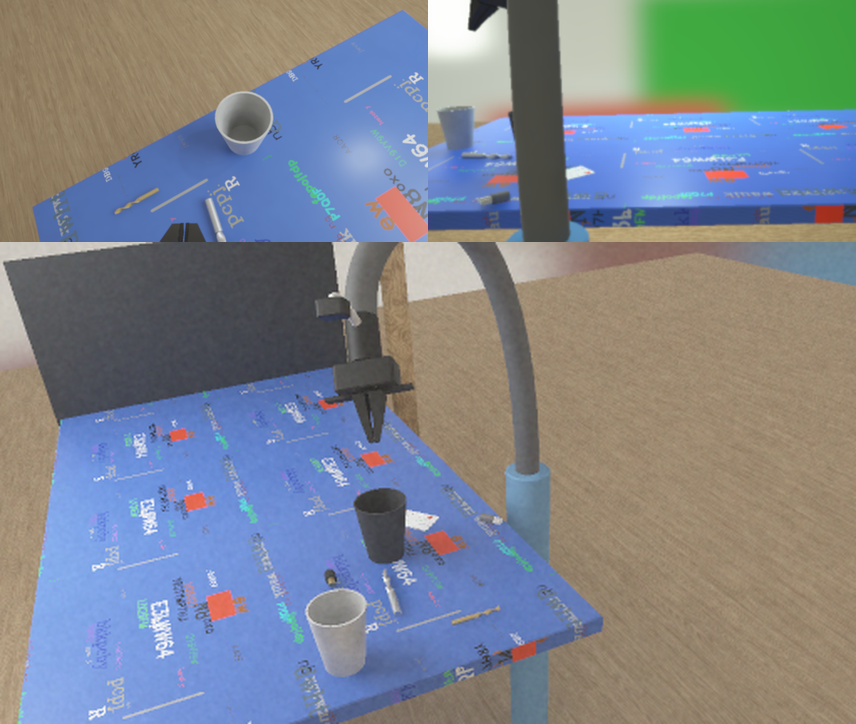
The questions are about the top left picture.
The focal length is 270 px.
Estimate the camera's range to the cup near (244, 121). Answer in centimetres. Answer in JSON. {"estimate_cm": 46.4}
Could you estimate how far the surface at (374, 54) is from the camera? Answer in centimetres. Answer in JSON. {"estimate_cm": 51.2}
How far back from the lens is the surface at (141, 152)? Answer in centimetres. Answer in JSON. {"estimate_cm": 47.8}
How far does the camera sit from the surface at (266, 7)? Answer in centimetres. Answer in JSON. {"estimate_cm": 151.8}
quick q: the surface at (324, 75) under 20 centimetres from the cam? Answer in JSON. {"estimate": false}
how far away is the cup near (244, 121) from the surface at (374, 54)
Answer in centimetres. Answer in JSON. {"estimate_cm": 29.0}
